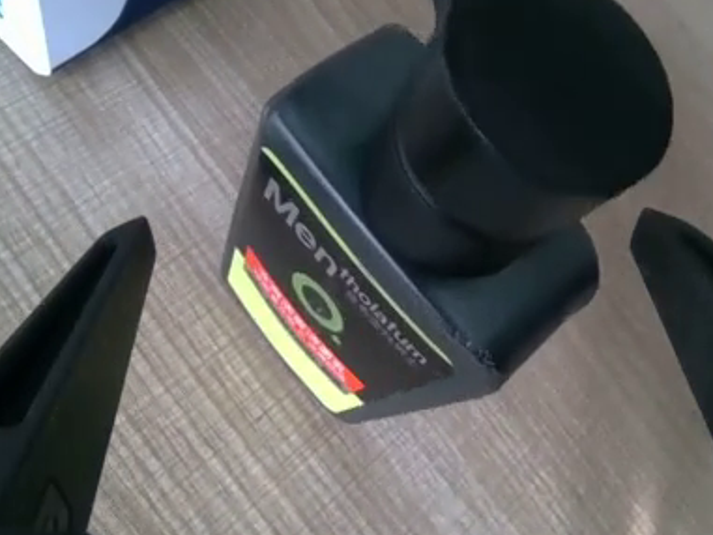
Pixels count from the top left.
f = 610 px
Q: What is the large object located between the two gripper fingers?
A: A Mentholatum bottle
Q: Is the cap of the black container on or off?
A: It is on.
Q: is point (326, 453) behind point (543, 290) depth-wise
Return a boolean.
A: True
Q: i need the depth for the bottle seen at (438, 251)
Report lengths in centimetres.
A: 9.3 centimetres.
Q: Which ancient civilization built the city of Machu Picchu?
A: The Inca civilization
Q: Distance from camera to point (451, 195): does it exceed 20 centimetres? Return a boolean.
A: False
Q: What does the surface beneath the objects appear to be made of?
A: Wood or wood-patterned laminate
